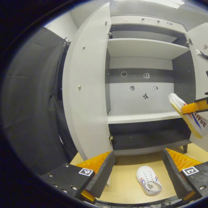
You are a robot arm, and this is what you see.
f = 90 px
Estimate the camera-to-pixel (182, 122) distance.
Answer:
17.0 inches.
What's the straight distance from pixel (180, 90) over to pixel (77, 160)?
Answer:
36.8 inches.
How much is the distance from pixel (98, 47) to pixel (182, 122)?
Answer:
26.2 inches.
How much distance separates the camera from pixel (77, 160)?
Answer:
22.2 inches.
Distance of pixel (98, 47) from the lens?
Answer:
9.8 inches.
